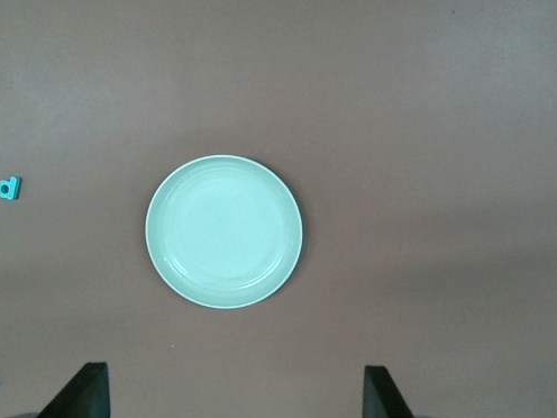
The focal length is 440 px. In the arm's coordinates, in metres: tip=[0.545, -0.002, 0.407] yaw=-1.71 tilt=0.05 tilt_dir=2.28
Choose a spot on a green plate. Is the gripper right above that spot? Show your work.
Green plate: at (225, 232)
Spot straight below the gripper: (268, 215)
Gap right in the picture ≈ -0.058 m
Gap up in the picture ≈ -0.021 m
Picture right, in the arm's axes = (cos(yaw), sin(yaw)) = (cos(-1.71), sin(-1.71)) = (-0.139, -0.990)
Picture up, in the arm's axes = (-sin(yaw), cos(yaw)) = (0.990, -0.139)
Move = gap right × picture right + gap up × picture up = -0.058 × (-0.139, -0.990) + (-0.021) × (0.990, -0.139) = (-0.013, 0.060) m
Target = tip + move = (0.545, -0.002) + (-0.013, 0.060) = (0.532, 0.058) m
Length of the move = √((-0.013)² + 0.060²) = 0.061 m
Lined up (within 0.02 m)? 0.061 ≥ 0.02, so no
